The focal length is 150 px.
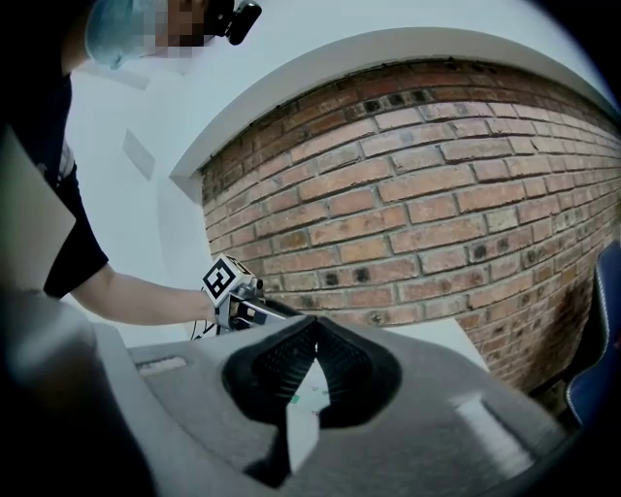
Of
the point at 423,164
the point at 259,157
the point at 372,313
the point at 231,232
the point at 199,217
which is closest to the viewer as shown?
the point at 423,164

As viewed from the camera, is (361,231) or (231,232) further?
(231,232)

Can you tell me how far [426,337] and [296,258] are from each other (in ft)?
1.242

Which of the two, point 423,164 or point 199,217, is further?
point 199,217

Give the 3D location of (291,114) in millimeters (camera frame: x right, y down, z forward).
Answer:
(-69, -411, 364)

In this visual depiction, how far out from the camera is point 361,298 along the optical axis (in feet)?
1.140

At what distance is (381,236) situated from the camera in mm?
318

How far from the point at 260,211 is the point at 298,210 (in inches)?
5.33

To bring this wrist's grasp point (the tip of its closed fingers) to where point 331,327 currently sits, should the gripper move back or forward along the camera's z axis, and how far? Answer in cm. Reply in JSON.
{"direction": "back", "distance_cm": 2.0}

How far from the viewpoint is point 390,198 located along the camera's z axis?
0.986 ft

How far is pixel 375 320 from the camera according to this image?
13.34 inches

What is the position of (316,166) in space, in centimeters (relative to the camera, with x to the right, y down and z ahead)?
(0.9, -20.9, 35.8)

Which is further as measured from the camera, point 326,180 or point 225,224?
point 225,224

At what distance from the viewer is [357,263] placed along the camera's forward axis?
0.344m

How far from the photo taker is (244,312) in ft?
0.691

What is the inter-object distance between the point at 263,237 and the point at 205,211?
1.226 ft

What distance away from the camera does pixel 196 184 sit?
1.798 feet

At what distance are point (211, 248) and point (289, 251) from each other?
409 millimetres

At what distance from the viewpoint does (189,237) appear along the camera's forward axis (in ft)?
1.671

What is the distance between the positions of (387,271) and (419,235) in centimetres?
11.0

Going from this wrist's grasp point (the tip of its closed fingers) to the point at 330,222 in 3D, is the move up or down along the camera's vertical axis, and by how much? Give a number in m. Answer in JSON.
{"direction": "up", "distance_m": 0.110}

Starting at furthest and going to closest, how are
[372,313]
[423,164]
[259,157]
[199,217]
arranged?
[199,217], [259,157], [372,313], [423,164]

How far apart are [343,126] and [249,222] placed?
399 millimetres

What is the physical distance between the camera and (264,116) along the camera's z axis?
15.75 inches

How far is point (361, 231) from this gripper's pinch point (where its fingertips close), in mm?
270

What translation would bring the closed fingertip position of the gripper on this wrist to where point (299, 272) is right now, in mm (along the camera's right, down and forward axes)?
(-33, 22, 301)

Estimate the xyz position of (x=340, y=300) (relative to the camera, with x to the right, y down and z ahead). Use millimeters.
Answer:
(70, 144, 369)
